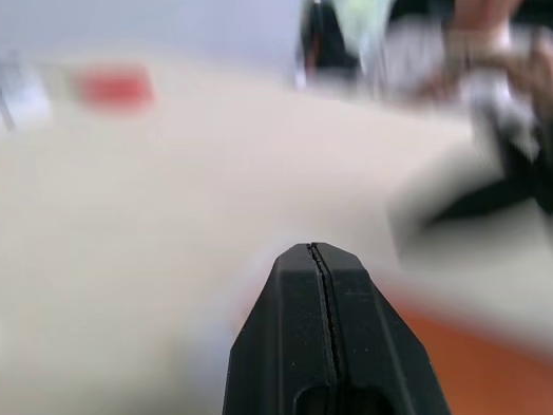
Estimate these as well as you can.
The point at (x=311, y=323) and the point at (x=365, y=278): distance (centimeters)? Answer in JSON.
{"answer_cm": 1.5}
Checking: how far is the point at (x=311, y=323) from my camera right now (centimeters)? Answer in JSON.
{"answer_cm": 6.4}
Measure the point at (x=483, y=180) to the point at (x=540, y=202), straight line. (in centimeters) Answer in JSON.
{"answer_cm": 2.5}
